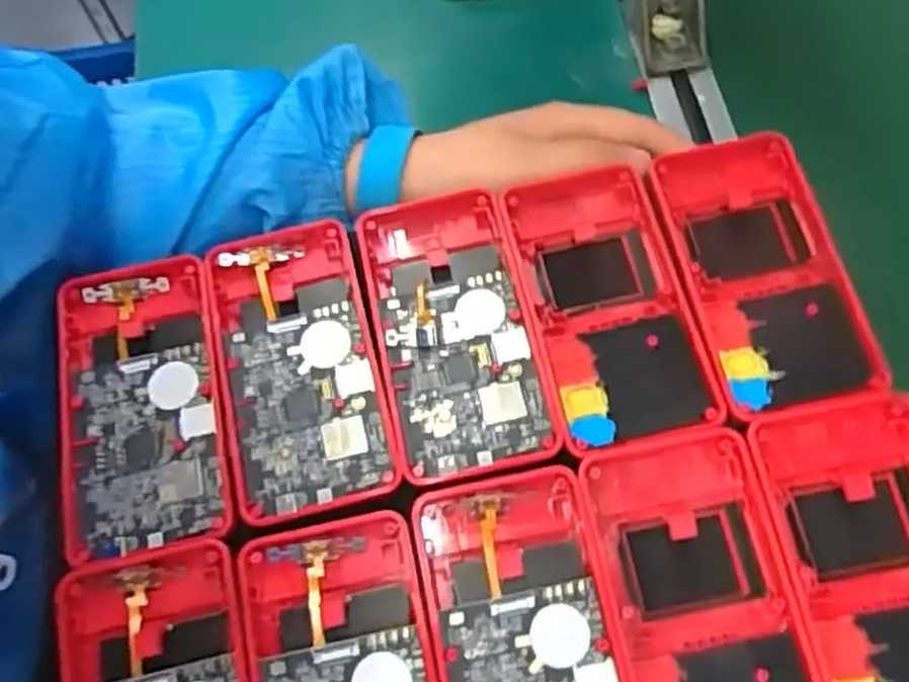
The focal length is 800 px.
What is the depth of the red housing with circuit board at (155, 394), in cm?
31.8
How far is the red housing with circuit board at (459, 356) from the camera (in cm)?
32.2
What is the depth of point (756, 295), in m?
0.316
